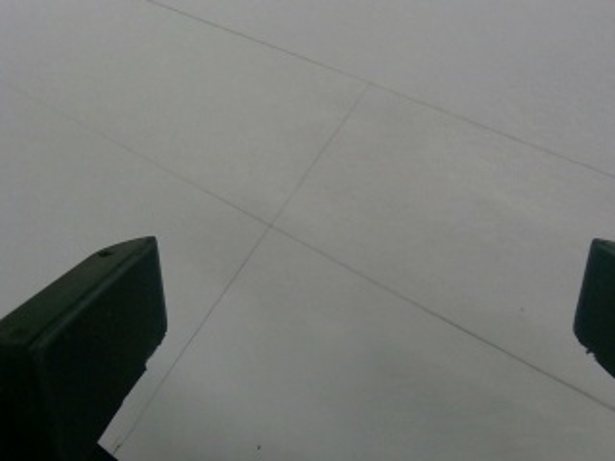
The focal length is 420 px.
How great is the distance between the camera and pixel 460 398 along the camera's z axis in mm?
153

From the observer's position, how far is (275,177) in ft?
0.669

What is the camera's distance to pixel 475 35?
0.220 m

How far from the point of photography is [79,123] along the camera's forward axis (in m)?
0.238

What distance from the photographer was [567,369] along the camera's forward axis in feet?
0.494

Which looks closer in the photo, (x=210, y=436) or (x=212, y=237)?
(x=210, y=436)

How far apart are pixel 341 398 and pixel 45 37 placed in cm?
28.0

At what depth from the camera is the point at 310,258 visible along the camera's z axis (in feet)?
0.607

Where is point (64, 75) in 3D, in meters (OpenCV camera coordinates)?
(-0.144, -0.092, 0.254)

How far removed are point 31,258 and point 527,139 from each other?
0.799 feet

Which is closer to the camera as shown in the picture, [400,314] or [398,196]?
[400,314]

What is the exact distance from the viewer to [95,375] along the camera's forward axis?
0.069m

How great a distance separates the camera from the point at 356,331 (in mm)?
169

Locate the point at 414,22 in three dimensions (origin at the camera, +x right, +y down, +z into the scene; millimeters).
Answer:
(60, -117, 230)

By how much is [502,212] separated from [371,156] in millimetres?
65

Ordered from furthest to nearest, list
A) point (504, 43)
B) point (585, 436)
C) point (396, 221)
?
point (504, 43)
point (396, 221)
point (585, 436)

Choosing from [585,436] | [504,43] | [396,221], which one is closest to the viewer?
[585,436]

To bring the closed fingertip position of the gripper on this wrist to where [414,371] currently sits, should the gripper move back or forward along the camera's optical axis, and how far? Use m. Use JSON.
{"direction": "forward", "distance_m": 0.048}

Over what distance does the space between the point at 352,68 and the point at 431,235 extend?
0.341ft

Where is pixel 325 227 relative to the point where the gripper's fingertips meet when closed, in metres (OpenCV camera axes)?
(-0.006, -0.008, 0.078)

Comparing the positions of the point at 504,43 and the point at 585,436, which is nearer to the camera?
the point at 585,436

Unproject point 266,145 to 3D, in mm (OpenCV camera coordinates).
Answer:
(-20, -43, 213)

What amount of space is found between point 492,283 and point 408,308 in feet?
0.119

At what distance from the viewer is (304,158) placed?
0.206 meters

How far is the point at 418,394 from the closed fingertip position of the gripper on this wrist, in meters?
0.076

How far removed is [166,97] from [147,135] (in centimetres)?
2.6

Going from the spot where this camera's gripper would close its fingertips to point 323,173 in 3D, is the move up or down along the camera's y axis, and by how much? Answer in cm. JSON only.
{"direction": "up", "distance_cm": 3.4}
